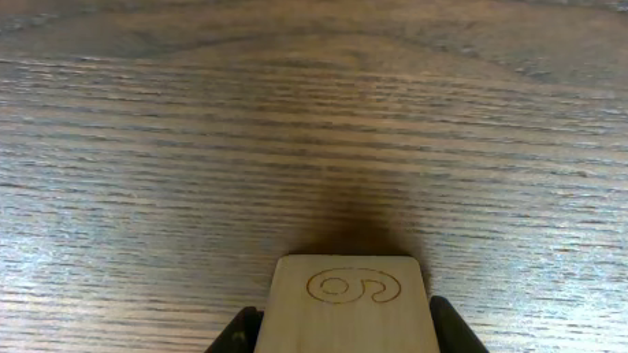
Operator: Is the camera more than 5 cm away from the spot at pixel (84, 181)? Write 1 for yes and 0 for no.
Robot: 1
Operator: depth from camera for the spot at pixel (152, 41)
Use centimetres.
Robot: Approximately 8.1 cm
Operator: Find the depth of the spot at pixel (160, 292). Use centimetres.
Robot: Approximately 10.2 cm
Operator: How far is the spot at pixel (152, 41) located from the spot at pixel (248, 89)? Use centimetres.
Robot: Approximately 1.9 cm
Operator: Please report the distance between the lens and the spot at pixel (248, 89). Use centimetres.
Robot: Approximately 8.3 cm
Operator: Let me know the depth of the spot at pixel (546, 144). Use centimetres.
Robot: Approximately 8.3 cm
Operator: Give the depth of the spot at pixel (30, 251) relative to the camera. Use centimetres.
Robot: Approximately 10.0 cm
